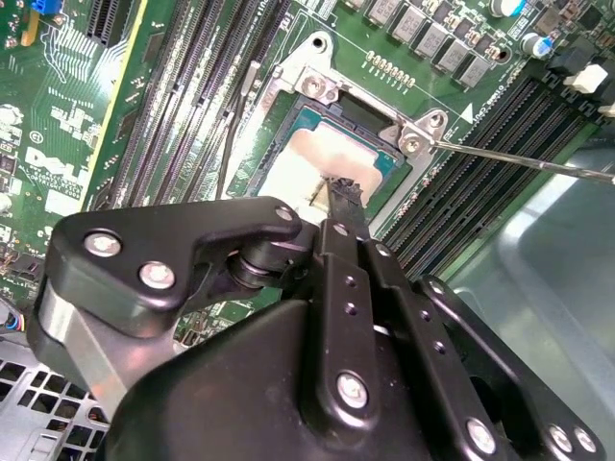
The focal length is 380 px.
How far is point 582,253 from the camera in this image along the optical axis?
0.147m

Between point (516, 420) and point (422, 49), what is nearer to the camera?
point (516, 420)

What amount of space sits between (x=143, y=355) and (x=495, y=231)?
0.173 meters

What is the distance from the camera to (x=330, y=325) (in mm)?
74

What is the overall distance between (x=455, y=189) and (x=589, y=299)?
65mm

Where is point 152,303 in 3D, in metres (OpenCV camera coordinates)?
(-0.026, 0.013, 0.065)

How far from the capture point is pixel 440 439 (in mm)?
67

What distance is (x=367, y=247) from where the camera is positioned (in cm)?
12.3

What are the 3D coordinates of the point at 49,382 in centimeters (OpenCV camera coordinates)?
(-16.4, 9.9, 24.0)

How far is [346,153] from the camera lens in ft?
0.503

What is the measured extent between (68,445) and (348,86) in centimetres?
25.1

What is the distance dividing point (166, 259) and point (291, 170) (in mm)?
90

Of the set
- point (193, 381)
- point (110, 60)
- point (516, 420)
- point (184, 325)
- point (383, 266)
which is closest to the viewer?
point (193, 381)

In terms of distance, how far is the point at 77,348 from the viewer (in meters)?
0.066

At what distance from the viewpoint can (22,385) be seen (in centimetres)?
23.1

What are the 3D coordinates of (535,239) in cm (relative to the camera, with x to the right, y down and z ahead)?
(10.3, 0.5, 16.9)

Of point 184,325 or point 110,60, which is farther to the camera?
point 184,325

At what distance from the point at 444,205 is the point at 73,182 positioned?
165 mm

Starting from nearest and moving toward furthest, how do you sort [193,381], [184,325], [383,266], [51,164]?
[193,381]
[383,266]
[51,164]
[184,325]

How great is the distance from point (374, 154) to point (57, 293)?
0.397 ft

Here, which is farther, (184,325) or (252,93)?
(184,325)

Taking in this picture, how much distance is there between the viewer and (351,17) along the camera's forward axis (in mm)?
133

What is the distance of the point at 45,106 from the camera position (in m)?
0.147
